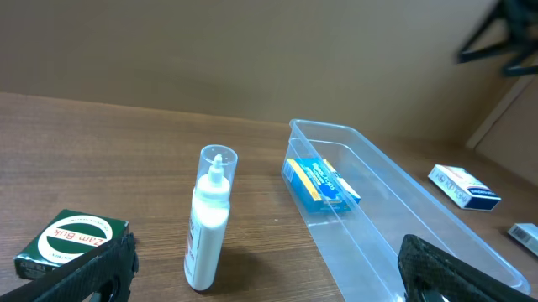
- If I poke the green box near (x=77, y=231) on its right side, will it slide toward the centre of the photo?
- No.
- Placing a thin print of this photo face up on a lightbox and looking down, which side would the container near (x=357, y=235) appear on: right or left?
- Right.
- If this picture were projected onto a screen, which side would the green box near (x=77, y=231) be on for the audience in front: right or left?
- Left.
